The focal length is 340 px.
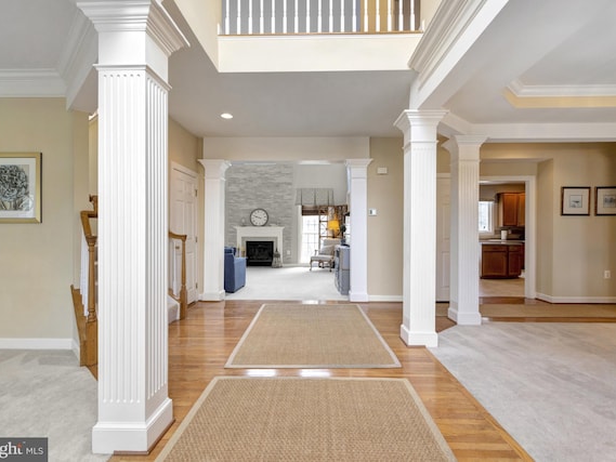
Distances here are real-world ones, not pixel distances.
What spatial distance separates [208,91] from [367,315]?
3153mm

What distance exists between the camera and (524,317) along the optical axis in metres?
4.23

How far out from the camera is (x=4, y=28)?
2.37m

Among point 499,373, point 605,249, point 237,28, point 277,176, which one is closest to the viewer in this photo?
point 499,373

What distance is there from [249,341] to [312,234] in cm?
771

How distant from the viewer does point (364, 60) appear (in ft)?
9.41

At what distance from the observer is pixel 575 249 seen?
5.04m

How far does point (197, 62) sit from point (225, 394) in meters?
2.52

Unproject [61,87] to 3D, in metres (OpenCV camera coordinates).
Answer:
(-2.22, -1.30, 3.13)

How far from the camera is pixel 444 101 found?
9.23 feet

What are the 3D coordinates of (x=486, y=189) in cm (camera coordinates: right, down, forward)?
(453, -104, 842)

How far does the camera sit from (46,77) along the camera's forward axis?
3095mm

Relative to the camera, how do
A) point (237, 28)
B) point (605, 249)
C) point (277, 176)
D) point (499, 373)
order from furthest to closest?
point (277, 176) > point (605, 249) > point (237, 28) > point (499, 373)

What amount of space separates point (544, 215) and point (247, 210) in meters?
7.93

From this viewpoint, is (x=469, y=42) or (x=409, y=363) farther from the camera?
(x=409, y=363)

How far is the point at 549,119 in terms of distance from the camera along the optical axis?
3782 millimetres

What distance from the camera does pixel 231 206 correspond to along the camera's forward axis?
35.5ft

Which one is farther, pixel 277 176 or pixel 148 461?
pixel 277 176

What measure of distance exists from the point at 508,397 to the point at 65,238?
12.6 feet

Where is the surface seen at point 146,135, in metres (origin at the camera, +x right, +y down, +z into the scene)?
(-0.79, -0.47, 1.69)

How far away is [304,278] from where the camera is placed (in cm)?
775

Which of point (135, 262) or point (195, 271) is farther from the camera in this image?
point (195, 271)

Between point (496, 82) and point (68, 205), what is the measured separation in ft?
12.9
